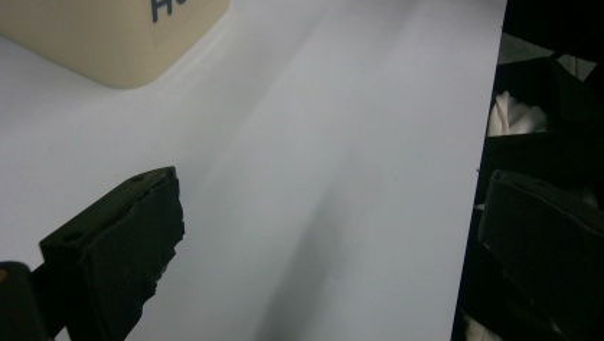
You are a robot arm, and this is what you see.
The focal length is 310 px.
- point [38, 182] depth: 17.6 centimetres
- depth to point [518, 301]: 18.6 centimetres
- point [189, 297] observed depth: 16.2 centimetres
- point [38, 182] → point [13, 255] length: 4.1 centimetres
- point [518, 301] to point [251, 310] dist: 15.7 centimetres
- point [254, 301] to point [71, 146] straight line: 14.5 centimetres
- more remote of point [13, 255] and point [71, 146]: Point [71, 146]
